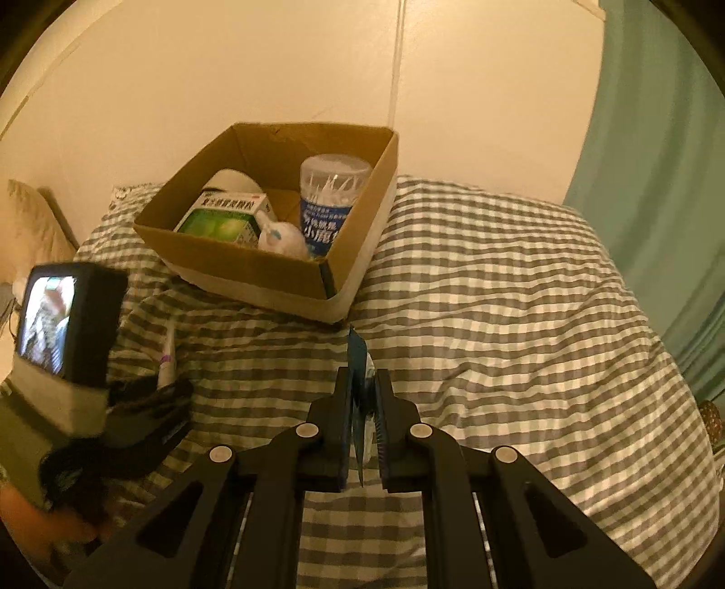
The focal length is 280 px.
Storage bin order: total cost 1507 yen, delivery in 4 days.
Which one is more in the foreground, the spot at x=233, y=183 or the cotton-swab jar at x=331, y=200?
cotton-swab jar

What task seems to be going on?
A gripper seems to be moving a thin packet to or from an open box of items.

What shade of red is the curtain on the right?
It isn't red; it's a pale blue-green.

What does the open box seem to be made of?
It seems to be made of cardboard.

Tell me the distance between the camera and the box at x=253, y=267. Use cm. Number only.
19.0

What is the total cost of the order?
1507 yen

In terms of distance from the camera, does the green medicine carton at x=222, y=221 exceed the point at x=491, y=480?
Yep

